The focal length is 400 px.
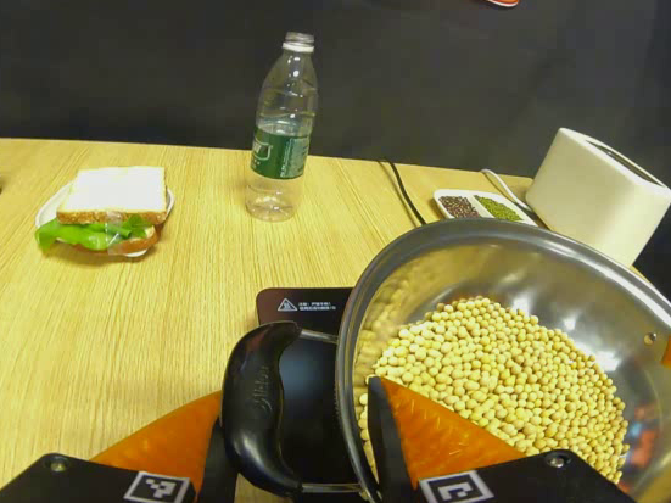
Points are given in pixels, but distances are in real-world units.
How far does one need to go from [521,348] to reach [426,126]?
21.41 inches

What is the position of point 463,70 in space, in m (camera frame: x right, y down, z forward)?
(0.238, -0.359, 0.601)

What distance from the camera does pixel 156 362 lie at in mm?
260

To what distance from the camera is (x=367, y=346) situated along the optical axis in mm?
210

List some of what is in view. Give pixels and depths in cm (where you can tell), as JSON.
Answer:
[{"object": "plate", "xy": [49, 213], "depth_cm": 33.2}, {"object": "steel pot", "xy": [535, 365], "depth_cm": 24.2}, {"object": "water bottle", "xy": [281, 128]}, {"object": "dark induction cooktop", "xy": [303, 307], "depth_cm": 26.5}]

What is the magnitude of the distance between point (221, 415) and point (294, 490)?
3.8cm

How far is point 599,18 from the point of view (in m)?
0.549

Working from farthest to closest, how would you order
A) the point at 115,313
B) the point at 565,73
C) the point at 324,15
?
1. the point at 565,73
2. the point at 324,15
3. the point at 115,313

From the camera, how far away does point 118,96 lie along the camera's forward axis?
0.513 m

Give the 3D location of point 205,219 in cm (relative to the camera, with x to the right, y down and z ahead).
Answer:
(-14.4, -3.8, 41.1)

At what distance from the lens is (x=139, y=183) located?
0.365 m

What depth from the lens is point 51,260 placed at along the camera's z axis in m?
0.299

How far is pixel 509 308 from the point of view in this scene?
0.917ft

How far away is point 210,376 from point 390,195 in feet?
1.284

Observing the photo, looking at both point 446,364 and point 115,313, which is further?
point 115,313

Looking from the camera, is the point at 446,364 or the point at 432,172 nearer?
the point at 446,364

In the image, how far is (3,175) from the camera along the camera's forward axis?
0.358m

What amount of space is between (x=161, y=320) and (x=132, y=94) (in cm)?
45.5
